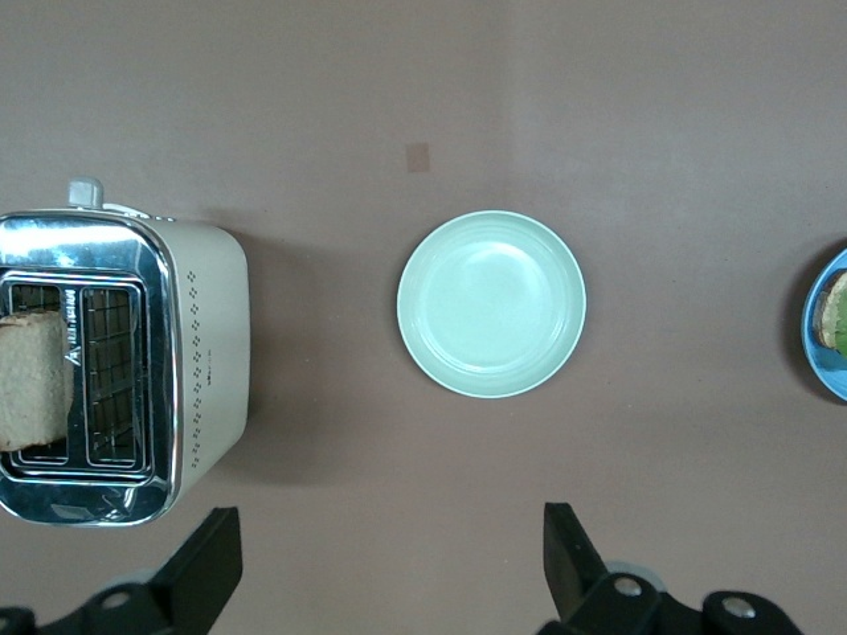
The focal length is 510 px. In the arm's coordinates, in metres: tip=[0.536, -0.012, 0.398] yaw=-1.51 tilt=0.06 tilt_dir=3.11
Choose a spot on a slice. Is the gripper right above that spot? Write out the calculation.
Slice: at (36, 390)
Going straight down, the gripper lands at: (420, 326)
Gap right in the image ≈ -0.283 m
Gap up in the image ≈ -0.014 m
Image right, in the arm's axes = (cos(yaw), sin(yaw)) = (cos(-1.51), sin(-1.51)) = (0.061, -0.998)
Image up, in the arm's axes = (-sin(yaw), cos(yaw)) = (0.998, 0.061)
Move = gap right × image right + gap up × image up = -0.283 × (0.061, -0.998) + (-0.014) × (0.998, 0.061) = (-0.031, 0.282) m
Target = tip + move = (0.536, -0.012) + (-0.031, 0.282) = (0.505, 0.270) m
Length of the move = √((-0.031)² + 0.282²) = 0.284 m
Lined up (within 0.02 m)? 0.284 ≥ 0.02, so no
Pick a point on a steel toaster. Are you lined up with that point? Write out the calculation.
Steel toaster: at (148, 291)
Going straight down, the gripper lands at: (420, 326)
Gap right in the image ≈ -0.195 m
Gap up in the image ≈ 0.057 m
Image right, in the arm's axes = (cos(yaw), sin(yaw)) = (cos(-1.51), sin(-1.51)) = (0.061, -0.998)
Image up, in the arm's axes = (-sin(yaw), cos(yaw)) = (0.998, 0.061)
Move = gap right × image right + gap up × image up = -0.195 × (0.061, -0.998) + 0.057 × (0.998, 0.061) = (0.045, 0.198) m
Target = tip + move = (0.536, -0.012) + (0.045, 0.198) = (0.581, 0.186) m
Length of the move = √(0.045² + 0.198²) = 0.203 m
Lined up (within 0.02 m)? 0.203 ≥ 0.02, so no
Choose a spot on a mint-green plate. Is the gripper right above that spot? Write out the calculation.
Mint-green plate: at (492, 287)
Going straight down, the gripper lands at: (420, 326)
Gap right in the image ≈ 0.079 m
Gap up in the image ≈ 0.039 m
Image right, in the arm's axes = (cos(yaw), sin(yaw)) = (cos(-1.51), sin(-1.51)) = (0.061, -0.998)
Image up, in the arm's axes = (-sin(yaw), cos(yaw)) = (0.998, 0.061)
Move = gap right × image right + gap up × image up = 0.079 × (0.061, -0.998) + 0.039 × (0.998, 0.061) = (0.044, -0.076) m
Target = tip + move = (0.536, -0.012) + (0.044, -0.076) = (0.580, -0.088) m
Length of the move = √(0.044² + (-0.076)²) = 0.088 m
Lined up (within 0.02 m)? 0.088 ≥ 0.02, so no
